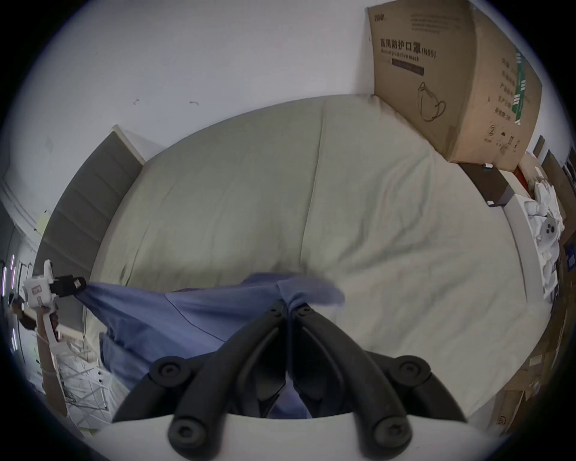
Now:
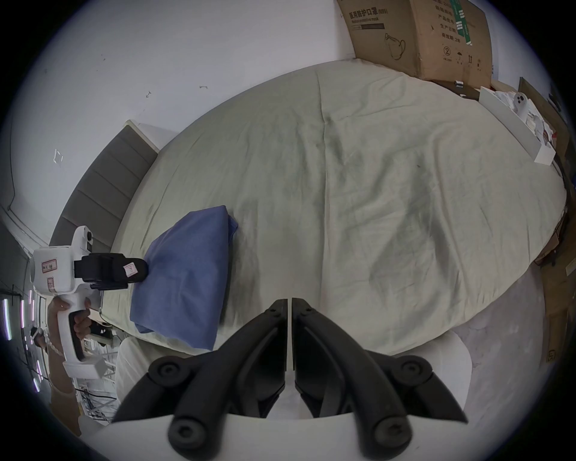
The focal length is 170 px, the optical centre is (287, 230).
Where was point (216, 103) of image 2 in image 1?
[206, 124]
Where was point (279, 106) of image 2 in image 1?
[260, 184]
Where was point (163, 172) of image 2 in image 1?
[138, 217]
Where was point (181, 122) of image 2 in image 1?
[169, 137]
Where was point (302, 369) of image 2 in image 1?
on the gripper
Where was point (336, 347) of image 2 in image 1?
on the gripper
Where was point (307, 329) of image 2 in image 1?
on the gripper
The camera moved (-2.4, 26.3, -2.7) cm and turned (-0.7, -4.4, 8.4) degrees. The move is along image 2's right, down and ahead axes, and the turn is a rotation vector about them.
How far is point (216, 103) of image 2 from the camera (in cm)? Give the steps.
Match in image 1: (206, 124)
Lens distortion: too large to triangulate
Depth by eye ≈ 81.5 cm
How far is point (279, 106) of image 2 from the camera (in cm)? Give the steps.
Match in image 1: (260, 184)
Lens distortion: too large to triangulate
Depth by eye ≈ 41.4 cm
